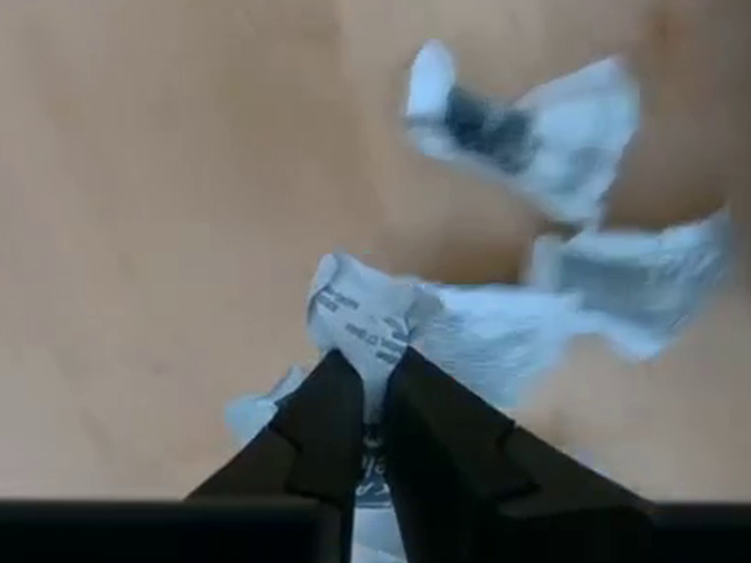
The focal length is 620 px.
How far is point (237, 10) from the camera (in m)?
0.145
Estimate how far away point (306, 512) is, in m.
0.035
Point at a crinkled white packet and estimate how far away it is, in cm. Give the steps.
Location: (542, 143)
Edges: (405, 122), (627, 143)
Size in pixels = sqrt((627 - 405)^2 + (143 - 122)^2) = 223 px
Physical size: about 5.6 cm
Distance = focal length * physical size / size in pixels = 620 * 5.6 / 223 = 15.6 cm
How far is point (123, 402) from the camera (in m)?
0.190
